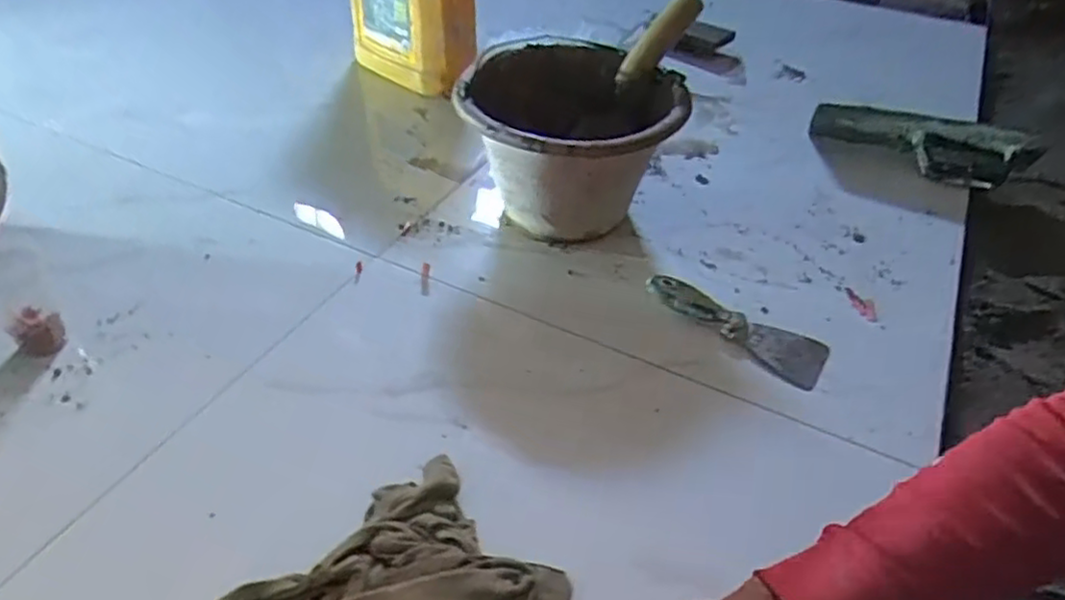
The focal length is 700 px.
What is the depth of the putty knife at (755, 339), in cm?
71.9
